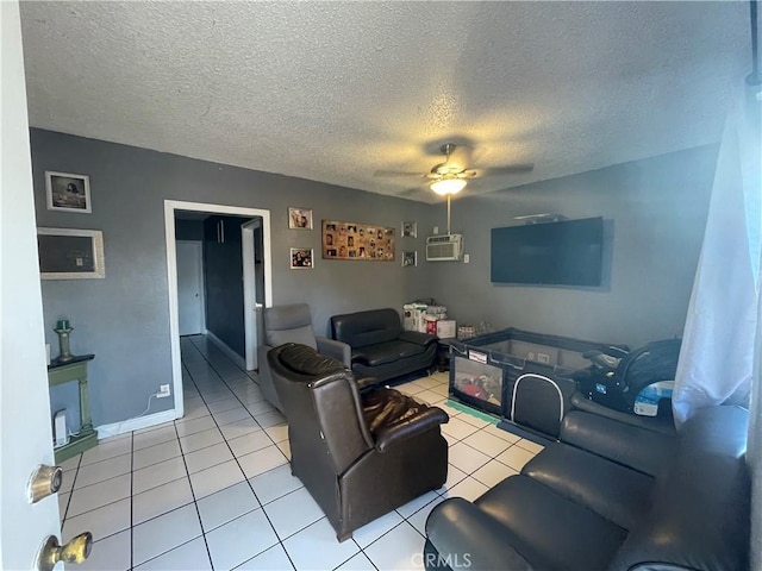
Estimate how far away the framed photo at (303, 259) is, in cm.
373.0
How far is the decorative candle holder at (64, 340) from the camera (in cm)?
235.9
